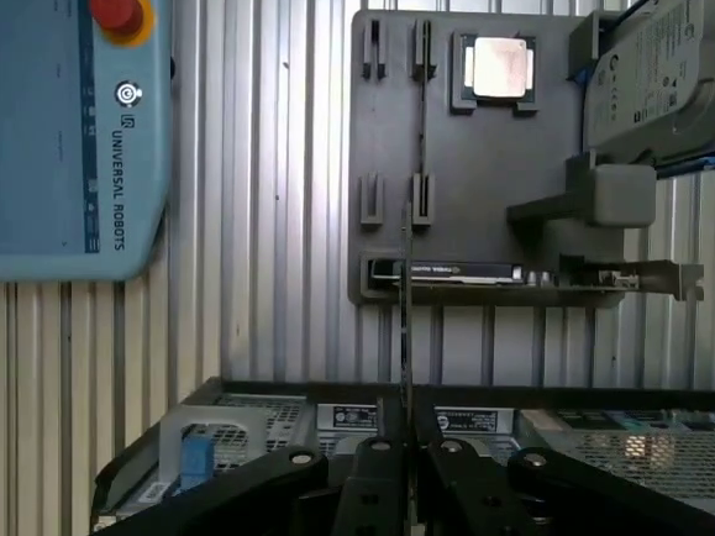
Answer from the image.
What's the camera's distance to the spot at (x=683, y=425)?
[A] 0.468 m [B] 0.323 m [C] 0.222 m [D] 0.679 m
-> [B] 0.323 m
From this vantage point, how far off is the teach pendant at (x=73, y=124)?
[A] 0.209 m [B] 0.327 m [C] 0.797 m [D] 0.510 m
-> [B] 0.327 m
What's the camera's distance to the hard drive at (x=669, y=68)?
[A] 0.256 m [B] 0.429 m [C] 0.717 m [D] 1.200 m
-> [A] 0.256 m
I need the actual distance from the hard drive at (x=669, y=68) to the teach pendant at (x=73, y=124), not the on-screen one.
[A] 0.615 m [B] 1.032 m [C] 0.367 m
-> [C] 0.367 m
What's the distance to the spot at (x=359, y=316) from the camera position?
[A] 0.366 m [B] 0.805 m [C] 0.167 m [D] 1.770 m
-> [A] 0.366 m
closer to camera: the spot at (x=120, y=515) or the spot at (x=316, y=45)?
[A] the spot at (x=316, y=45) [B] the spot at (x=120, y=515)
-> [B] the spot at (x=120, y=515)
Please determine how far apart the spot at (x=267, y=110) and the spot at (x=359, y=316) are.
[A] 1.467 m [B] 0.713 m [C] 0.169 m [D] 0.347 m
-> [C] 0.169 m
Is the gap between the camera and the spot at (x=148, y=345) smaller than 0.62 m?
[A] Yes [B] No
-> [A] Yes
